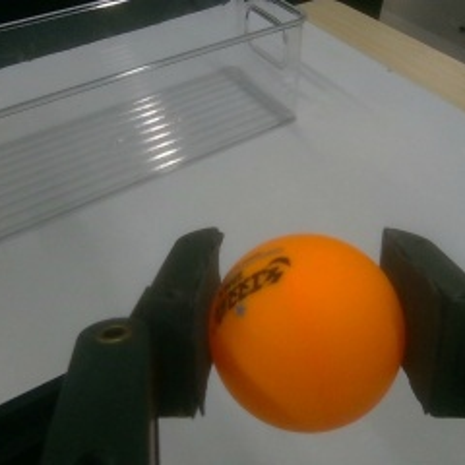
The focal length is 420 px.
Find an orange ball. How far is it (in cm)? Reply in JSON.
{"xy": [305, 328], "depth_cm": 6.9}
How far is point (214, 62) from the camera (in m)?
0.361
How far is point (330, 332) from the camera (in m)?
0.070
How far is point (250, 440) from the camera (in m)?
0.171
